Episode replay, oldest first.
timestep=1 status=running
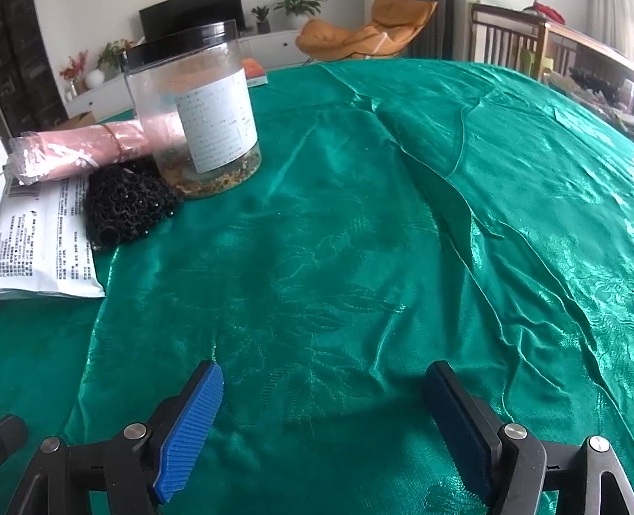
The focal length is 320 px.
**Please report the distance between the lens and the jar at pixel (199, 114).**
approximately 7.1 in

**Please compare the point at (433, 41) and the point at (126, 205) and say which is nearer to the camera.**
the point at (126, 205)

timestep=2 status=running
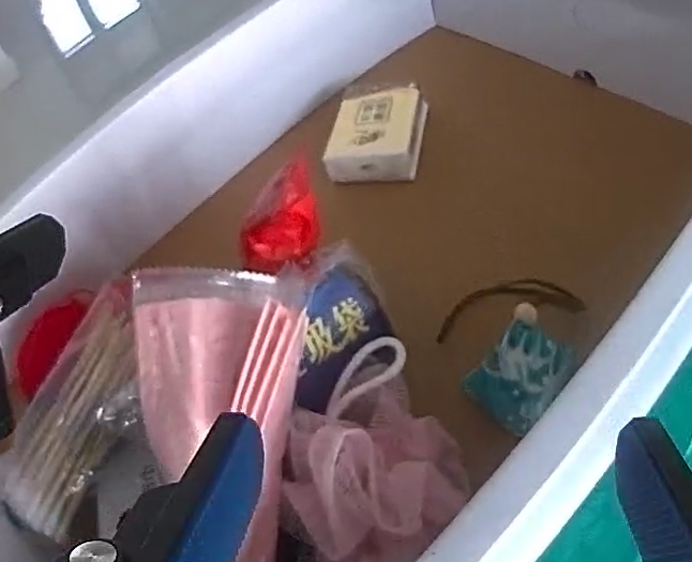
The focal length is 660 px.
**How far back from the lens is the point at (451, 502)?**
approximately 9.3 in

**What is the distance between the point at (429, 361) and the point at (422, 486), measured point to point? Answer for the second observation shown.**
approximately 3.6 in

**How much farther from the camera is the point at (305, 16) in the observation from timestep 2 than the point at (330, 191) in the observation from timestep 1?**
8.2 in

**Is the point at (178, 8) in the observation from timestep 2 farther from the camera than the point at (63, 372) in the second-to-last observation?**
yes

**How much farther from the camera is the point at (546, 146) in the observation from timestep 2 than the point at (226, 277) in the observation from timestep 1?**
8.5 in

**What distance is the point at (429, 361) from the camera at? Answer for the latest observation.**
approximately 12.5 in

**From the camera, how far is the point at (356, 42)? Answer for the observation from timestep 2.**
approximately 17.8 in

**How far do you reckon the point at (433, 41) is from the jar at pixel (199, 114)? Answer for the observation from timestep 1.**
approximately 101.1 in

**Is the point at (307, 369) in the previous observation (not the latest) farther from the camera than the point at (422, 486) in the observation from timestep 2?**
no

